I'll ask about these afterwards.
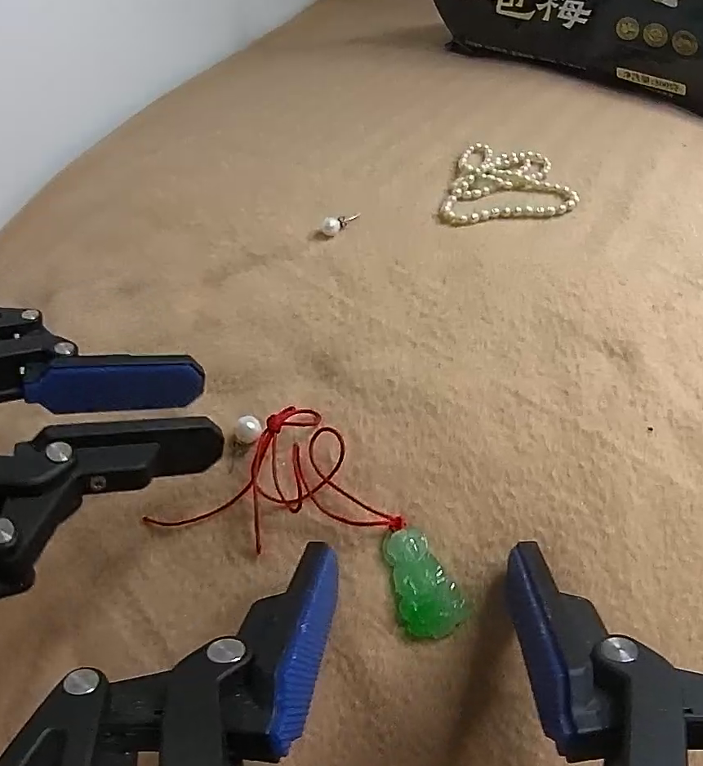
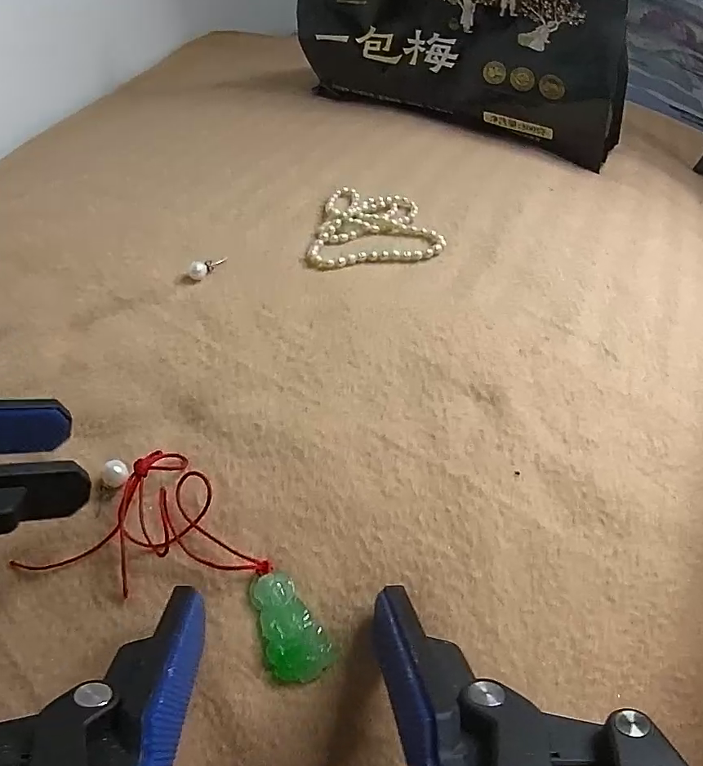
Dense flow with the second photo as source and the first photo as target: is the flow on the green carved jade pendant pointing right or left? right
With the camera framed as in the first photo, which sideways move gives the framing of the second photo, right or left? right
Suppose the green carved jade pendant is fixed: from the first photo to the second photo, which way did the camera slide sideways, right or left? right
